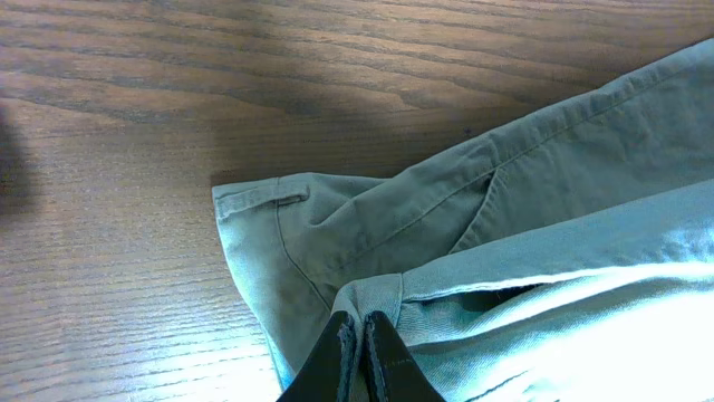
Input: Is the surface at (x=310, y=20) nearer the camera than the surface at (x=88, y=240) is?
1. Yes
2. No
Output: 2.
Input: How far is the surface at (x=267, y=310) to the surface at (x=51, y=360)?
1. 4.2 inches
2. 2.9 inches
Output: 1.
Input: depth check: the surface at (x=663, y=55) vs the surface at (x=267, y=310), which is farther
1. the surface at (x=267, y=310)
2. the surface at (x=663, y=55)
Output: 2.
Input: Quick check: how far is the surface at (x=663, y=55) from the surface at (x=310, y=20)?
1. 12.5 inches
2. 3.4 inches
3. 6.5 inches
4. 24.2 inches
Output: 1.
